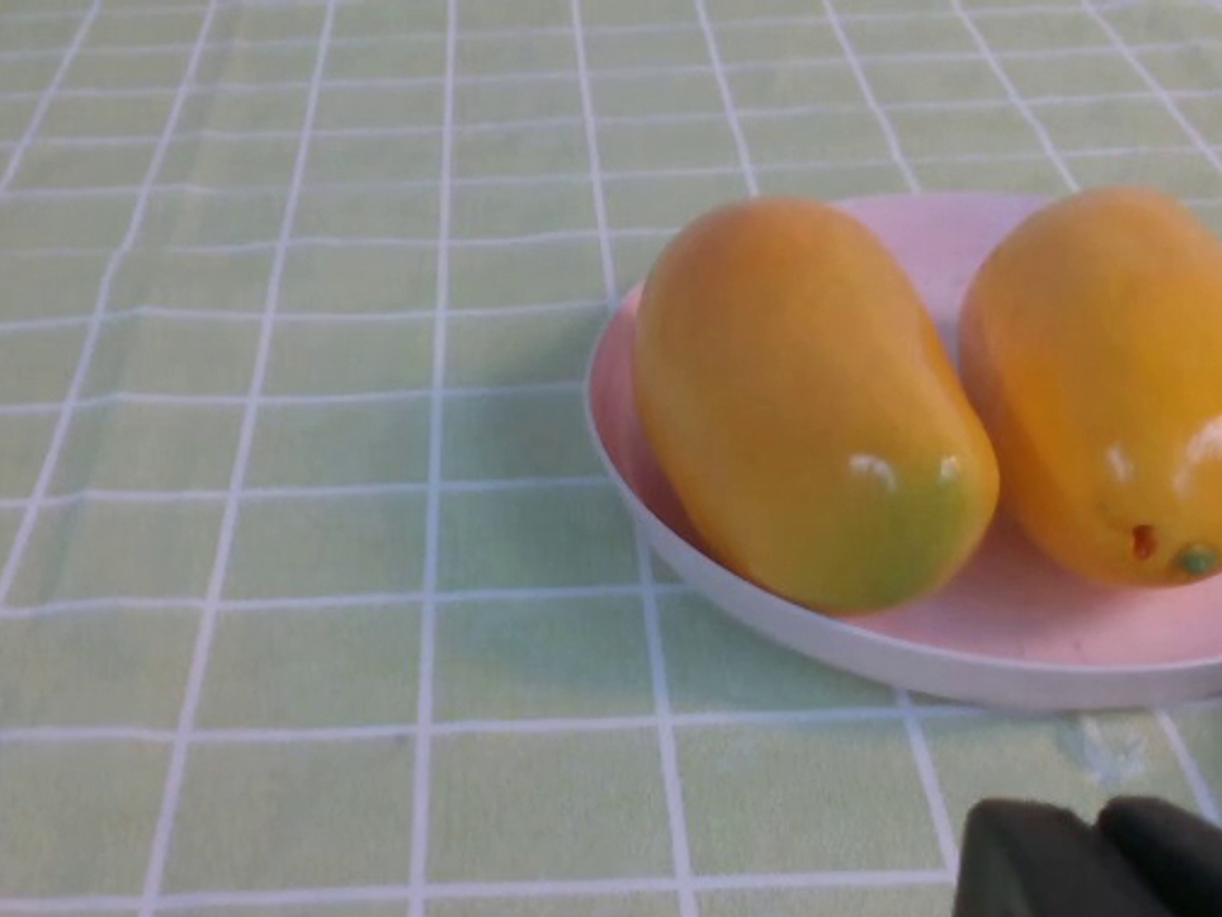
- depth reading for the pale pink plate at (1017, 635): 11.8 in
- the mango at (823, 453) depth (from camera): 10.6 in
- distance between the mango at (823, 453) and the pale pink plate at (1017, 635): 2.6 in
